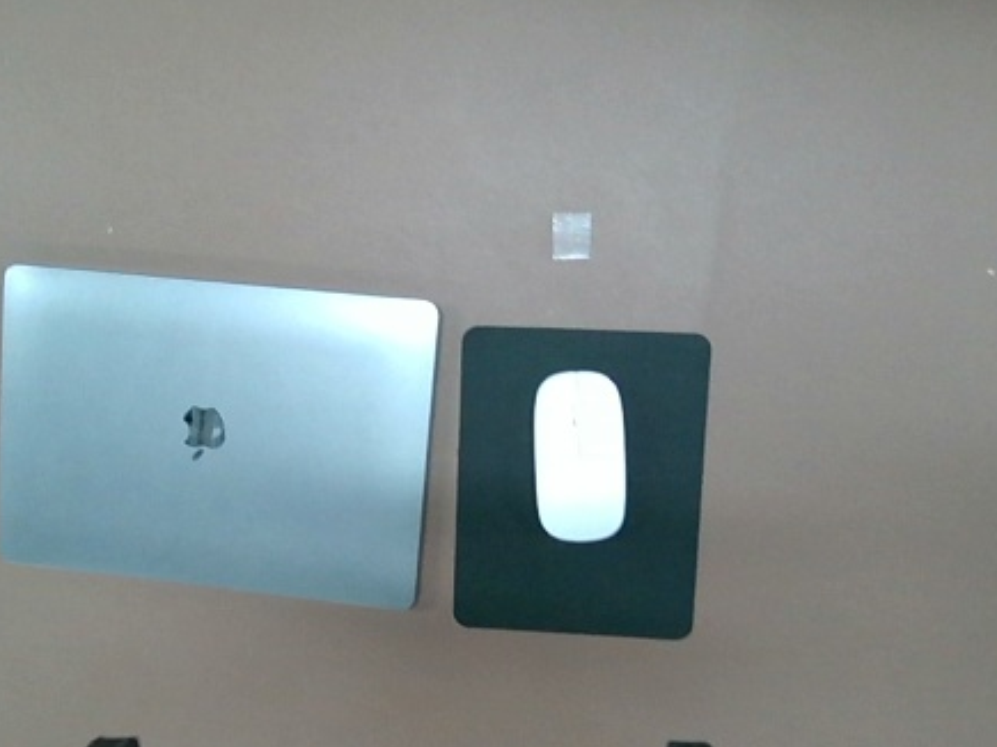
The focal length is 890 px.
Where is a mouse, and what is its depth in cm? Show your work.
Position in the image: (578, 457)
Opposite edges: (576, 371), (583, 541)
Size in the image = sqrt((583 - 576)^2 + (541 - 371)^2) = 170 px
Physical size: about 11.4 cm
Distance from the camera = focal length * physical size / size in the image = 890 * 11.4 / 170 = 59.7 cm
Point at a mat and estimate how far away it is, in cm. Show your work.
Position in the image: (500, 555)
Opposite edges: (574, 632), (587, 330)
Size in the image = sqrt((587 - 574)^2 + (632 - 330)^2) = 302 px
Physical size: about 20.5 cm
Distance from the camera = focal length * physical size / size in the image = 890 * 20.5 / 302 = 60.4 cm
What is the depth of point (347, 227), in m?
0.591
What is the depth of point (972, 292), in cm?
55.9
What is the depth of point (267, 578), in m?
0.614
